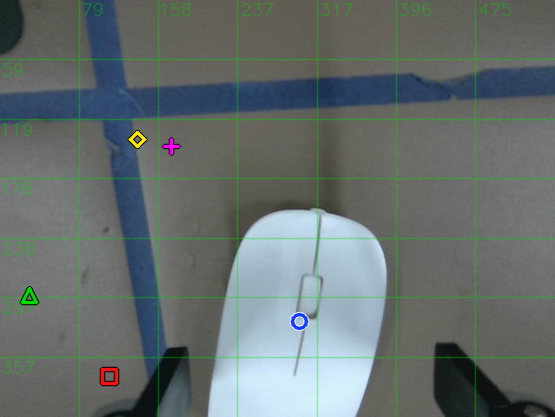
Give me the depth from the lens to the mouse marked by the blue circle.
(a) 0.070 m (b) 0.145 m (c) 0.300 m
b
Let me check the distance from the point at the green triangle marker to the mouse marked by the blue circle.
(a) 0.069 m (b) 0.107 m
b
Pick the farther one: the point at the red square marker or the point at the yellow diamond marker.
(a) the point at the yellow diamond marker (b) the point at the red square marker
b
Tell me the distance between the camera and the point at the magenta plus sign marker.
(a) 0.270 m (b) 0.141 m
b
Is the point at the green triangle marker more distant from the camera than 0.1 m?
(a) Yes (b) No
a
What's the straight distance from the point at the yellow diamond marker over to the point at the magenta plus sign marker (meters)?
0.012 m.
